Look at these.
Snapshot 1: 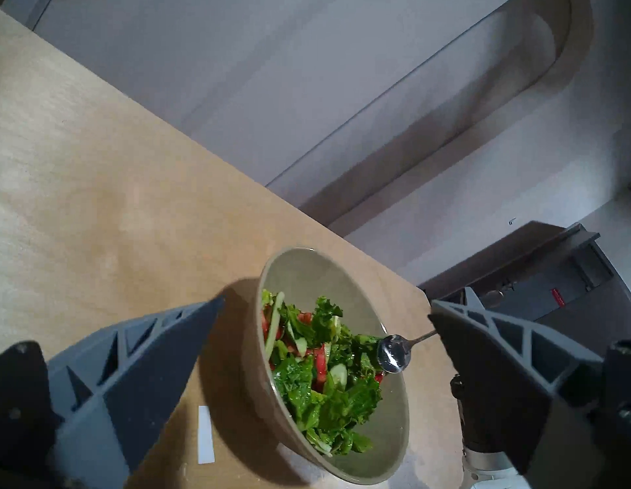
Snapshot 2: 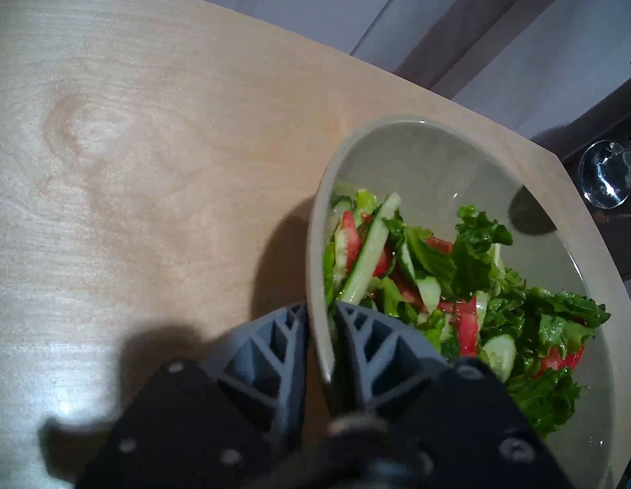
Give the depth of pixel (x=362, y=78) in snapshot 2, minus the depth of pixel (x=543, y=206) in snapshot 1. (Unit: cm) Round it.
-261
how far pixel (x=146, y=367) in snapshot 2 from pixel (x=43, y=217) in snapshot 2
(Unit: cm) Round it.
9
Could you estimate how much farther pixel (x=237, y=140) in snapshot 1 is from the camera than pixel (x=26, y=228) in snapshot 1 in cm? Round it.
132
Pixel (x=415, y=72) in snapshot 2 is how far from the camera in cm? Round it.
178
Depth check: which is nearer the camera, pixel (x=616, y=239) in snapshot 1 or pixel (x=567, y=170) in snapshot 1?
pixel (x=567, y=170) in snapshot 1
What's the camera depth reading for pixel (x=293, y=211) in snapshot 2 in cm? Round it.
22
